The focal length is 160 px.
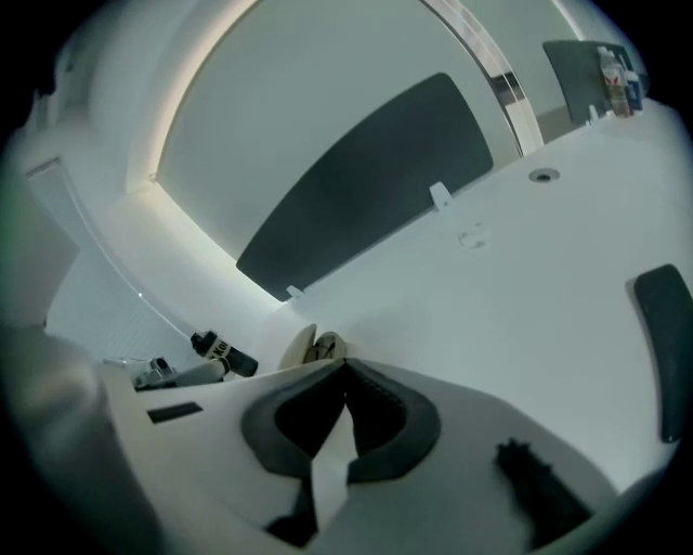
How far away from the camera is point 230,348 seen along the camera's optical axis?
40.9 cm

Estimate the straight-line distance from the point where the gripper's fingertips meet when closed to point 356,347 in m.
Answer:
0.171

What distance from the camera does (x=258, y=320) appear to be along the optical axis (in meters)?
0.752

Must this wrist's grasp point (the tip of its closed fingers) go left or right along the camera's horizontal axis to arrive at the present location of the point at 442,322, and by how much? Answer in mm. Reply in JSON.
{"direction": "right", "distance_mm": 129}

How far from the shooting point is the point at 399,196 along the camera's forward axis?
0.347m

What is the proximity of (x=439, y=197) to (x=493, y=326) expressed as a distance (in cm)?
30.5

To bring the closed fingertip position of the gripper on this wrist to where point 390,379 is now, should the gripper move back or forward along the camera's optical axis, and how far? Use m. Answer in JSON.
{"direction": "back", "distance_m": 0.031}

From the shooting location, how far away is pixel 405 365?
0.618ft

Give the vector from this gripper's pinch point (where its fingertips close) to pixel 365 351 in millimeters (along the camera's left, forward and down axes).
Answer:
(-34, 139, 64)

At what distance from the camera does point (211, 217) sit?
60.7 centimetres

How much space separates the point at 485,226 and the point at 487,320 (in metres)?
0.173

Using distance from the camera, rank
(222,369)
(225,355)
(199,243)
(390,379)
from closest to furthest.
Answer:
(390,379) < (222,369) < (225,355) < (199,243)

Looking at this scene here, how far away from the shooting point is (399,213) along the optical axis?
37.3 centimetres

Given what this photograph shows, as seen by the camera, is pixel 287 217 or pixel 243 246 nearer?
pixel 287 217

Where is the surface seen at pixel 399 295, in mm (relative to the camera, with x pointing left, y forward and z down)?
(-88, 276, 31)

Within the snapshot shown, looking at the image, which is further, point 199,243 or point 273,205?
point 199,243

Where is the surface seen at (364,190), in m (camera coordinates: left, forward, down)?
(-0.036, 0.345, -0.198)

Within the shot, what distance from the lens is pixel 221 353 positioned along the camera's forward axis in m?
0.379

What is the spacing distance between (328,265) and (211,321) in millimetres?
599

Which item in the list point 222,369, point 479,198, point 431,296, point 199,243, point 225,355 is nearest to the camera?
point 222,369

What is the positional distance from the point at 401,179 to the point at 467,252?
0.697 ft

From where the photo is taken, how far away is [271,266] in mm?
518

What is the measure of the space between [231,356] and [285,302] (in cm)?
30.4

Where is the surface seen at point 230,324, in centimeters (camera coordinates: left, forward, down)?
(54.8, 64.8, 21.8)

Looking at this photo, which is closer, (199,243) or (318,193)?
(318,193)

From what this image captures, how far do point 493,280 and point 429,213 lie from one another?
0.251m

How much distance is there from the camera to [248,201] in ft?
1.825
